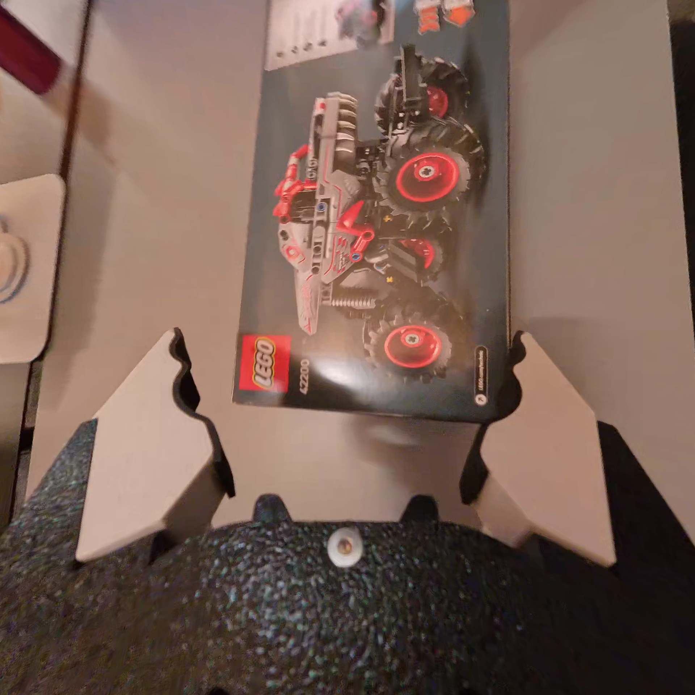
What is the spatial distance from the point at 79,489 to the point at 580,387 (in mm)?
255

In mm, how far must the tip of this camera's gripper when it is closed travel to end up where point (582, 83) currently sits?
263

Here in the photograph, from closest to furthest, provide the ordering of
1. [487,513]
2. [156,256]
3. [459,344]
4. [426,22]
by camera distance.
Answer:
1. [487,513]
2. [459,344]
3. [426,22]
4. [156,256]

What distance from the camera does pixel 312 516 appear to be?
234mm

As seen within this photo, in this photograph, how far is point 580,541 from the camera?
0.06 m

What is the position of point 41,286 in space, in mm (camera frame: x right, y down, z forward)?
(-348, -70, 332)

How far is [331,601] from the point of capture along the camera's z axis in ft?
0.14

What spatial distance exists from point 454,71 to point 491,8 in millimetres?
36

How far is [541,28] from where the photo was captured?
230 mm

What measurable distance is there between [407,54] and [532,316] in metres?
0.18

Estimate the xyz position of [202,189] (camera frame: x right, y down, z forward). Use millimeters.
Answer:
(-148, -161, 296)

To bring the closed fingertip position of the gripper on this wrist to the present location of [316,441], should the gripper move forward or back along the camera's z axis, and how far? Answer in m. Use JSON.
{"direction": "forward", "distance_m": 0.087}

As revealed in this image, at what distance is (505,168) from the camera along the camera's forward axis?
139 millimetres

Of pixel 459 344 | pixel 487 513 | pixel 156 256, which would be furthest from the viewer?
pixel 156 256

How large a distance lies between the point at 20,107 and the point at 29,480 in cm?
47.2

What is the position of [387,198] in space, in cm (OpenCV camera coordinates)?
(2.0, -7.7, 15.0)

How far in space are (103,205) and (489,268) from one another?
0.41 metres

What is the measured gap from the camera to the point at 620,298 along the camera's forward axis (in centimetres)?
19.8

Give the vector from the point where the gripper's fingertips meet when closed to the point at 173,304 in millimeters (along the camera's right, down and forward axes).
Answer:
(-172, -28, 137)

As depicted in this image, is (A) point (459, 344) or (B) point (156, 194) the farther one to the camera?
(B) point (156, 194)

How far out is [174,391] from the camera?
0.287 ft

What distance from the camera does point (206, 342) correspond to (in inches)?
10.84

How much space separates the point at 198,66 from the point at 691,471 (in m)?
0.55

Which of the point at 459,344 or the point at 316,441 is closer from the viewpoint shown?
the point at 459,344

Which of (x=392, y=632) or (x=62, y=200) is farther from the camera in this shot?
(x=62, y=200)

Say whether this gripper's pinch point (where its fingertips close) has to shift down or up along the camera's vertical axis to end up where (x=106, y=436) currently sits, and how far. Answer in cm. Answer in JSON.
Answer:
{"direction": "down", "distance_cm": 3.7}

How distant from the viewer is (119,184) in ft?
1.07
